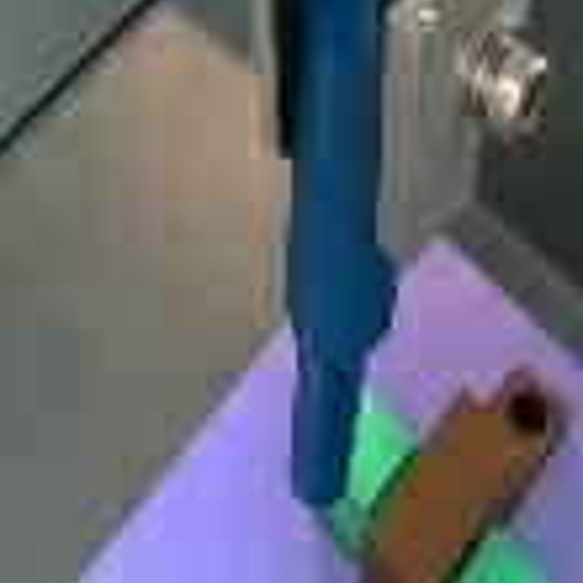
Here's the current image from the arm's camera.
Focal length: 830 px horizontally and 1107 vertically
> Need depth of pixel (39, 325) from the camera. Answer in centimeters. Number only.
49.6
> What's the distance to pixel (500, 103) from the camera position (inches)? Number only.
4.5
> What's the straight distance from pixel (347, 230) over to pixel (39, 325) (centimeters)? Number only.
37.8
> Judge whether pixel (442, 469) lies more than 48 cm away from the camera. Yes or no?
No
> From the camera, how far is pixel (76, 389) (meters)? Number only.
0.478
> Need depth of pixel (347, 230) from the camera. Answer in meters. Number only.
0.153
